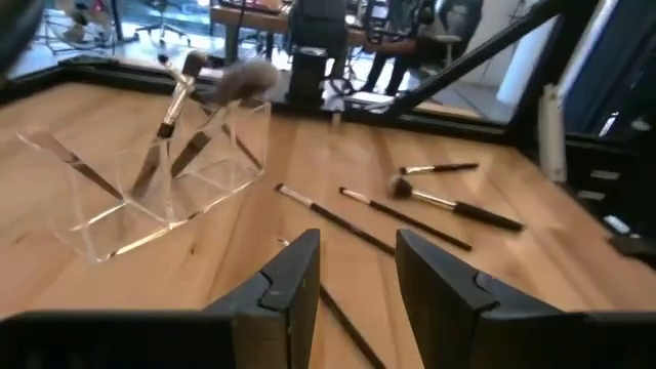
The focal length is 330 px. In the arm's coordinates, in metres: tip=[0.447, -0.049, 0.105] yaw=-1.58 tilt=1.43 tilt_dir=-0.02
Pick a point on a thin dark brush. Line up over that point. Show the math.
Thin dark brush: at (334, 218)
Spot straight below the gripper: below the picture
Error right in the picture ≈ 0.004 m
Error up in the picture ≈ 0.171 m
Picture right, in the arm's axes = (cos(yaw), sin(yaw)) = (cos(-1.58), sin(-1.58)) = (-0.009, -1.000)
Picture up, in the arm's axes = (-sin(yaw), cos(yaw)) = (1.000, -0.009)
Move = error right · picture right + error up · picture up = 0.004 · (-0.009, -1.000) + 0.171 · (1.000, -0.009) = (0.171, -0.006) m
New position = tip + move = (0.447, -0.049) + (0.171, -0.006) = (0.618, -0.055) m
Length of the move = √(0.171² + (-0.006)²) = 0.171 m
Lined up before the move (within 0.02 m)? 0.171 ≥ 0.02, so no
